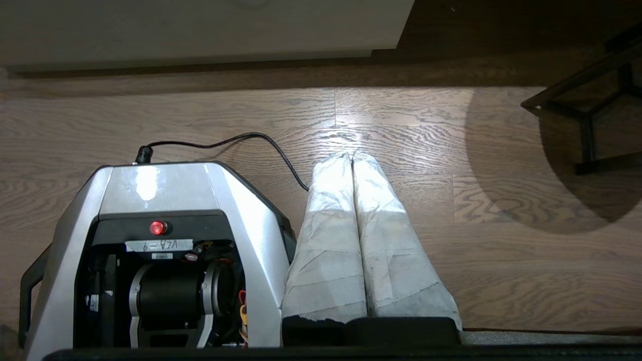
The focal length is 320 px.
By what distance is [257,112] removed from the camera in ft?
2.860

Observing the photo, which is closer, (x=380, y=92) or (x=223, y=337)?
(x=223, y=337)

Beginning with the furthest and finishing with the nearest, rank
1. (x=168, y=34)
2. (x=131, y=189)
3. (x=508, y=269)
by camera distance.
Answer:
(x=508, y=269) > (x=168, y=34) > (x=131, y=189)

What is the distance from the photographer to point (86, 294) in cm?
61.8

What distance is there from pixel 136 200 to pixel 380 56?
2.235ft

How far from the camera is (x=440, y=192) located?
83.6 cm

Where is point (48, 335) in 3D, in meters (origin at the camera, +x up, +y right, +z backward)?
(-0.282, -0.505, -0.597)

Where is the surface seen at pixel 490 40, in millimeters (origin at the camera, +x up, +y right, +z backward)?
(380, 449, -858)

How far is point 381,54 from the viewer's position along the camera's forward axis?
0.870m

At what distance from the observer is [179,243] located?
0.608 m

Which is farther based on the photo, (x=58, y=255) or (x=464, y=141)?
(x=464, y=141)

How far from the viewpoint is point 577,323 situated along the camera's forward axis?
0.820m

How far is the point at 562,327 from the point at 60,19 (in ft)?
4.355

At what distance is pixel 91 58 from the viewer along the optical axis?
0.808 m

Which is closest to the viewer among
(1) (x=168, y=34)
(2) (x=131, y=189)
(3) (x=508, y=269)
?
(2) (x=131, y=189)

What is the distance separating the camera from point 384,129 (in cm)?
85.5

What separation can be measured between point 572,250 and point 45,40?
1348 mm

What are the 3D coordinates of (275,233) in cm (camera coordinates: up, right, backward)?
(-9.6, -8.7, -60.9)

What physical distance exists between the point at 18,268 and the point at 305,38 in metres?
0.962

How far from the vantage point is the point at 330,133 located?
860 mm

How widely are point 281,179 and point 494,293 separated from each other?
61.7cm

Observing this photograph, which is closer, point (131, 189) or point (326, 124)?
point (131, 189)

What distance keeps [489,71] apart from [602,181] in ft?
1.332
